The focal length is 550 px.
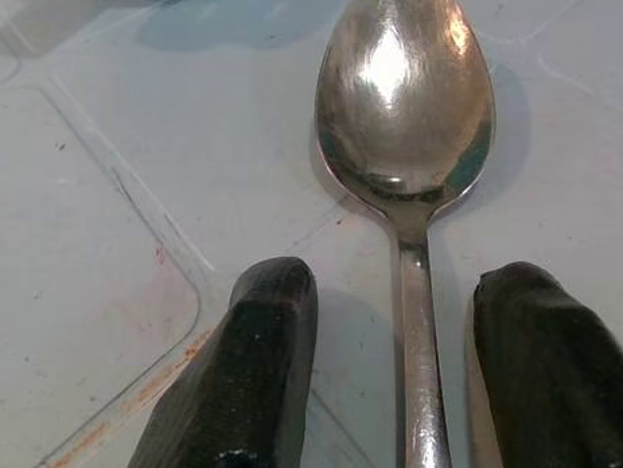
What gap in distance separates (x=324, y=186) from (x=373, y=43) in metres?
0.034

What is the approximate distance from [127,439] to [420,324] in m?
0.056

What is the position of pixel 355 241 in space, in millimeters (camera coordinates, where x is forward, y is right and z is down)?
(116, 9, 1)

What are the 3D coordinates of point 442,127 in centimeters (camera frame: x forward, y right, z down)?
(11.9, 2.9, -2.4)

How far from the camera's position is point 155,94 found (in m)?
0.154

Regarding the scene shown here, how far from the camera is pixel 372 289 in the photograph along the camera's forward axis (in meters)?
0.108

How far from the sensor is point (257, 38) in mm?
167

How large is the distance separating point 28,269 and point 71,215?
1.6 cm

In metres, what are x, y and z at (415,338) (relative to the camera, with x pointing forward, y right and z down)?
(0.098, 0.019, 0.019)

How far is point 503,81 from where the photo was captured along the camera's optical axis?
14.5 cm

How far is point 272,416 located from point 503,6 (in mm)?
154

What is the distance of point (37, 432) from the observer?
3.82 inches

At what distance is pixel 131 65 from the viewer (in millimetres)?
163

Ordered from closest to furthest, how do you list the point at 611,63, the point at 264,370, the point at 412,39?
the point at 264,370
the point at 412,39
the point at 611,63

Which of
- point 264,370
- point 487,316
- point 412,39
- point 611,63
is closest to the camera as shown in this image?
point 264,370

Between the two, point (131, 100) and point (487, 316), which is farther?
point (131, 100)

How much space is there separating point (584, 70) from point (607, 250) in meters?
0.062

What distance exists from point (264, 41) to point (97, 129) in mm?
56

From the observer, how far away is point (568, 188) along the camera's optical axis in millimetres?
120

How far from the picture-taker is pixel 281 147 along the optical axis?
0.446 ft

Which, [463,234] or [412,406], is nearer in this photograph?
[412,406]

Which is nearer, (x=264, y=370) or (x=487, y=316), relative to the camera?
(x=264, y=370)

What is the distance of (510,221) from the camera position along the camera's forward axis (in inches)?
4.57
